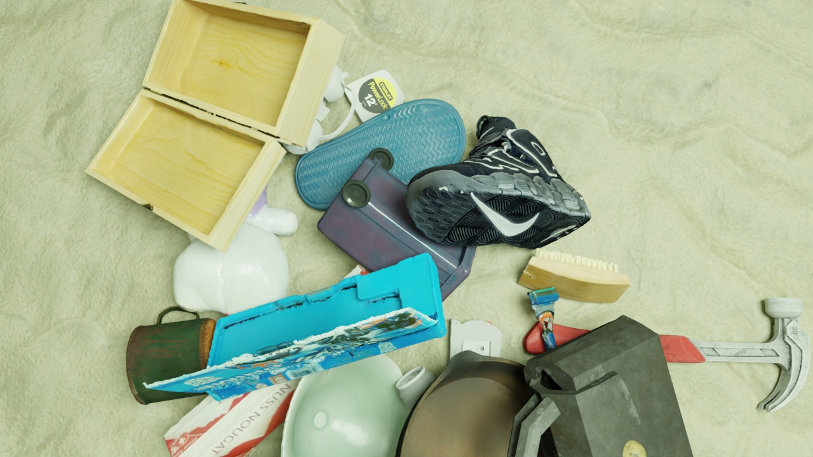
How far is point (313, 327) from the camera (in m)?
0.504
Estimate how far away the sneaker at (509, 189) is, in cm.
62.6
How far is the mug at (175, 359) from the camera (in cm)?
64.2
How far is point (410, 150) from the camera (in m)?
0.663
